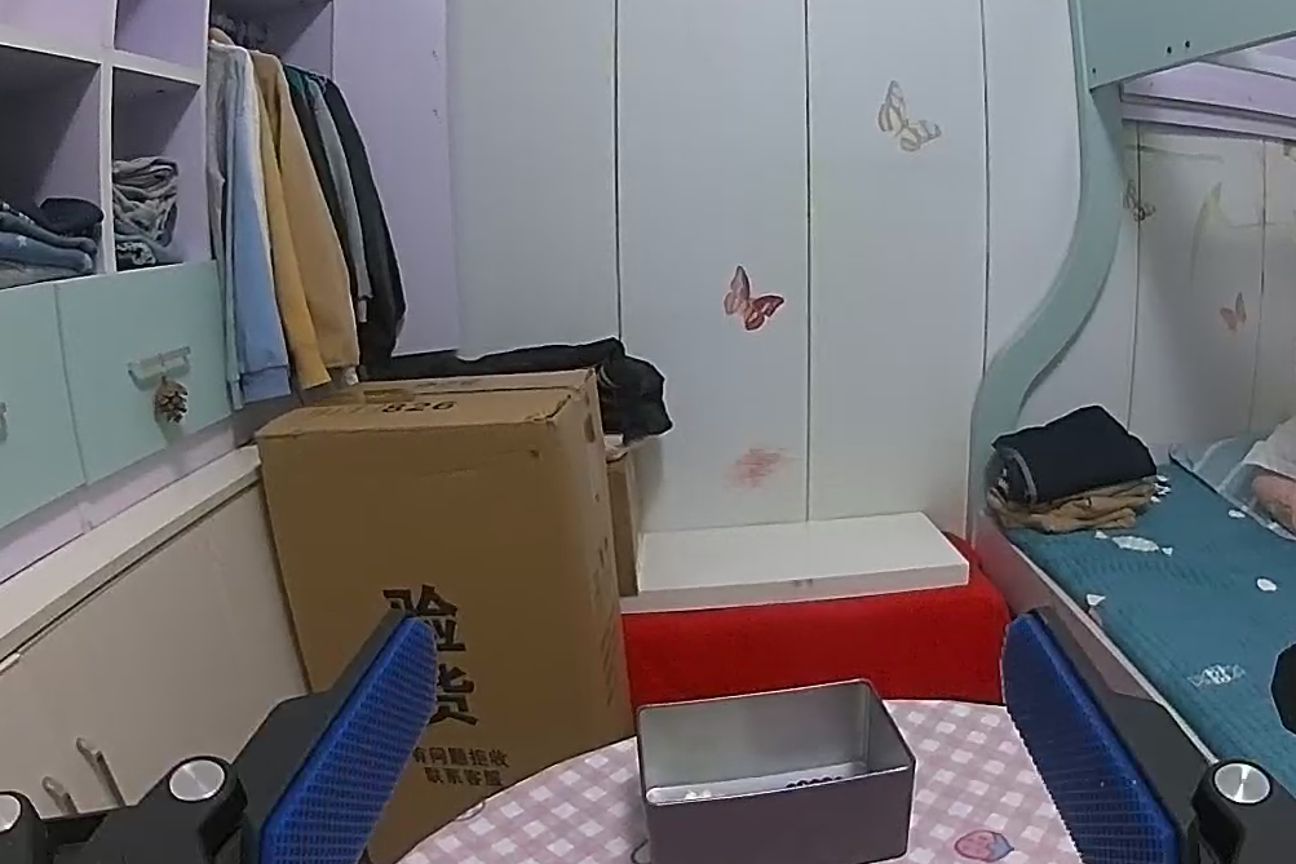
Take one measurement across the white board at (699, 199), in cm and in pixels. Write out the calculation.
Actual size ≈ 39.8 cm
Endpoints: (619, 201), (806, 197)
Size in pixels = √((806 − 619)² + (201 − 197)²) = 187 px
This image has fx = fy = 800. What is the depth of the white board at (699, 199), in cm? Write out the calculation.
Distance = focal length × actual size / size in pixels = 800 × 39.8 / 187 = 170.3 cm
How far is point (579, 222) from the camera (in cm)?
164.5
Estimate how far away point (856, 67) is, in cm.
160.7
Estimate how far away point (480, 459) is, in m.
0.965
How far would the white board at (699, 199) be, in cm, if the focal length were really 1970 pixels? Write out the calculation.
Distance = focal length × actual size / size in pixels = 1970 × 39.8 / 187 = 419.3 cm
